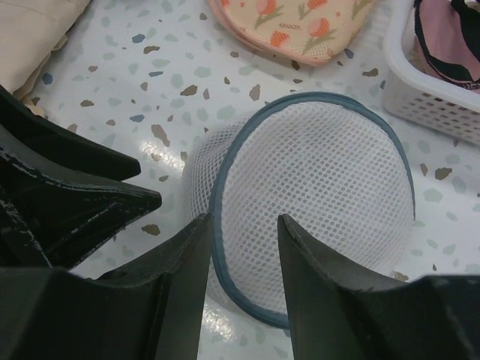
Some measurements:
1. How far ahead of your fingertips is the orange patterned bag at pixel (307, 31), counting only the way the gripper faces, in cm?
23.7 centimeters in the pointing direction.
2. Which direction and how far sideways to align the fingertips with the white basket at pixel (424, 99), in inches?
From here, 6.1 inches right.
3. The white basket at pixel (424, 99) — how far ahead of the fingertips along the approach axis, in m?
0.137 meters in the pointing direction.
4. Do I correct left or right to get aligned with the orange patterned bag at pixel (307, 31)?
The answer is right.
